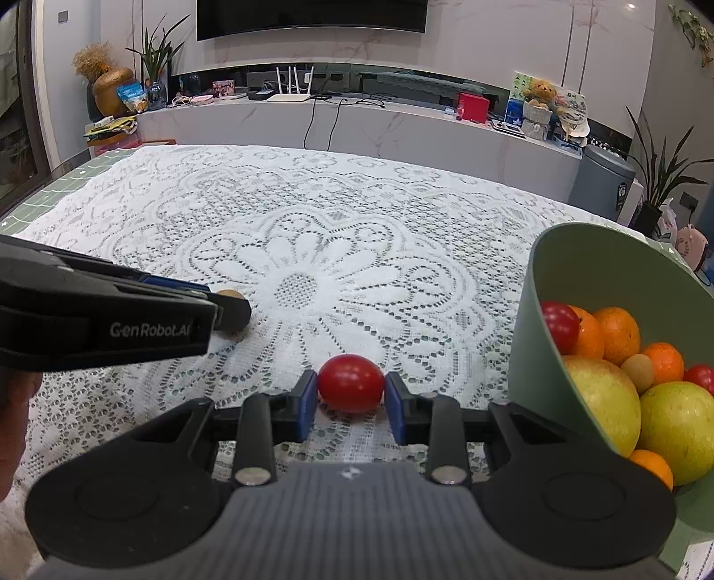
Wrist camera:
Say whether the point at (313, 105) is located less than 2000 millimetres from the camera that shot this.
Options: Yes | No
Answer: Yes
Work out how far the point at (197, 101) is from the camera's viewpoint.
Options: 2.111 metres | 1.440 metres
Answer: 1.440 metres
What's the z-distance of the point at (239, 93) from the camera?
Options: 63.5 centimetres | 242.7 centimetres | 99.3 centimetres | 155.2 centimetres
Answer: 155.2 centimetres
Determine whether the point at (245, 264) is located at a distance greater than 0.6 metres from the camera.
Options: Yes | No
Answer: No
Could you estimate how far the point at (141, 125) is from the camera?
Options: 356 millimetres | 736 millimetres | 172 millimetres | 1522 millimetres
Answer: 1522 millimetres
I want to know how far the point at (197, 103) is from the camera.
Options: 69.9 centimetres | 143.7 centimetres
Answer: 143.7 centimetres
